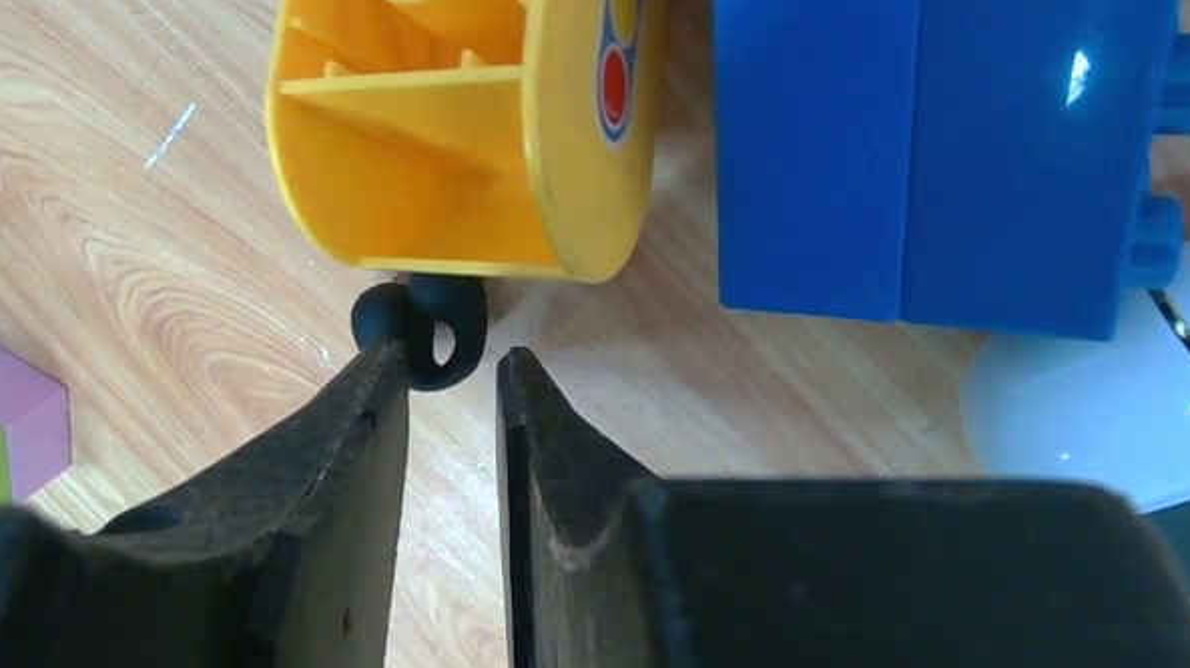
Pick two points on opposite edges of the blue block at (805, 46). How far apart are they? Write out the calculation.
True size ≈ 1.8 cm
Edge pixels: (715, 46), (916, 46)
Size in pixels = 916 - 715 = 201 px
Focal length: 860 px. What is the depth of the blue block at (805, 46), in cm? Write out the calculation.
Depth = focal length · true size / size in pixels = 860 · 1.8 / 201 = 7.7 cm
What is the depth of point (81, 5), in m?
0.169
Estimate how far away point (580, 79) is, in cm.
8.6
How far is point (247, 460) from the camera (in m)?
0.091
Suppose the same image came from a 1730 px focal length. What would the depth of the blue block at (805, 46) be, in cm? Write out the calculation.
Depth = focal length · true size / size in pixels = 1730 · 1.8 / 201 = 15.5 cm
